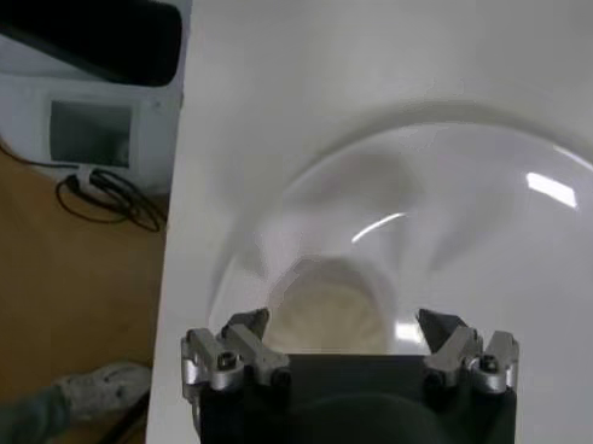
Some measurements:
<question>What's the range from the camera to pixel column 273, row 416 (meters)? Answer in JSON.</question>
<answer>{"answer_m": 0.130}</answer>
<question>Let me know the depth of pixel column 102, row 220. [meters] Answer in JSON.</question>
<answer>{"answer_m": 1.050}</answer>
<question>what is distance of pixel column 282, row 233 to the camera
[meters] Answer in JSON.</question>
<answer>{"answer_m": 0.270}</answer>
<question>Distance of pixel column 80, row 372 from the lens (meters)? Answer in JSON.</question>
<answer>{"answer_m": 1.068}</answer>
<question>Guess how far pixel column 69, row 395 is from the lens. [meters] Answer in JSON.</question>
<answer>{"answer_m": 0.978}</answer>
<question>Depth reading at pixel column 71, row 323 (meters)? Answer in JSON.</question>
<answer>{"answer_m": 1.070}</answer>
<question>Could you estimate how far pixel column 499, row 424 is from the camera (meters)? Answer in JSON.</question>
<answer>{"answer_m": 0.127}</answer>
